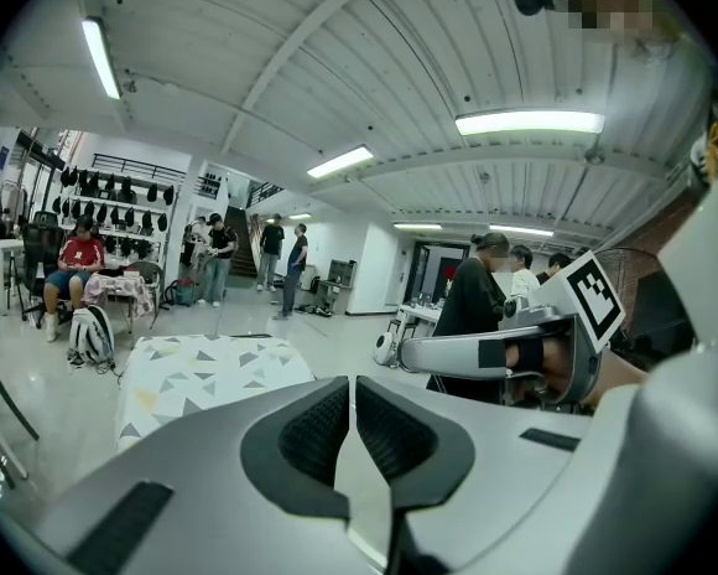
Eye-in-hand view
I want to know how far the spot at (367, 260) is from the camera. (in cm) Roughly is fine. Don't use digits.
Four hundred sixty-three centimetres
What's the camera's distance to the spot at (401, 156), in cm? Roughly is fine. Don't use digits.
Two hundred thirty-seven centimetres
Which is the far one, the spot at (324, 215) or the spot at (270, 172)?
The spot at (324, 215)
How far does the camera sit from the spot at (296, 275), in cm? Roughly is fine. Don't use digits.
Three hundred thirty-one centimetres
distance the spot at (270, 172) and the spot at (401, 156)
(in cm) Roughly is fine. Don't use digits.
Two hundred sixty-seven centimetres
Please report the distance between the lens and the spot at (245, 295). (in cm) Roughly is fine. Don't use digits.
Three hundred sixty-one centimetres
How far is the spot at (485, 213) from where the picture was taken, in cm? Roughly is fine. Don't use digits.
Three hundred thirty centimetres
